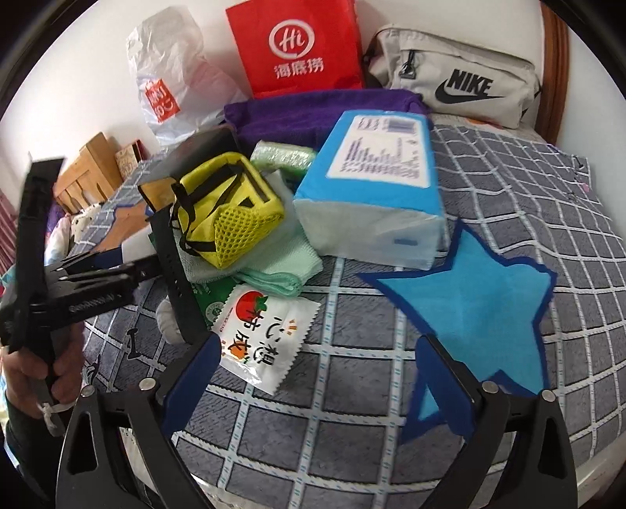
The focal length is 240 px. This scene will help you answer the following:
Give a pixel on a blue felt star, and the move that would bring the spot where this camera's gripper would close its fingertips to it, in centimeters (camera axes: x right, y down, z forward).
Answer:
(481, 301), offset (10.8, -1.3, 0.4)

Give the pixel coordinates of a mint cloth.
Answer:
(274,274)

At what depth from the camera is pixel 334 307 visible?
15.1cm

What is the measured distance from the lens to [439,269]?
15.5 cm

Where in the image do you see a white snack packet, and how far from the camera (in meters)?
(265, 336), 0.142 meters

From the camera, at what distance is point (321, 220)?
0.489ft

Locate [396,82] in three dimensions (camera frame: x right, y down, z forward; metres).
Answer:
(0.143, -0.336, 0.329)

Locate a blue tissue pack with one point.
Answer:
(375, 188)

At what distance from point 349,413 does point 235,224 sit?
0.130 m

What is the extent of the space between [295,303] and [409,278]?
0.078m

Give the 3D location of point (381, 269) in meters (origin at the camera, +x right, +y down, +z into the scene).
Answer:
(0.044, 0.002, 0.165)

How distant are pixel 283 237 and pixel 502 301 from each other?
0.161m

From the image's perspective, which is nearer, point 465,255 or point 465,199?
point 465,255

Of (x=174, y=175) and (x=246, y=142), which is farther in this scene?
(x=246, y=142)

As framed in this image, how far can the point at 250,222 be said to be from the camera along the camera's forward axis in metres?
0.143

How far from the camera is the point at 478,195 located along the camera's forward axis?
0.630 ft

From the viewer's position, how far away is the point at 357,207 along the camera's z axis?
13.2 centimetres

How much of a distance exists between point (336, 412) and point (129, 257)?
21.6 cm

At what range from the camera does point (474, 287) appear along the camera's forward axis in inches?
5.53

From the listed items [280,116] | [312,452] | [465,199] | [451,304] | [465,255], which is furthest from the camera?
[280,116]

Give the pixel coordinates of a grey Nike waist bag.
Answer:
(462, 78)

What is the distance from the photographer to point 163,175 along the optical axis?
0.196 metres
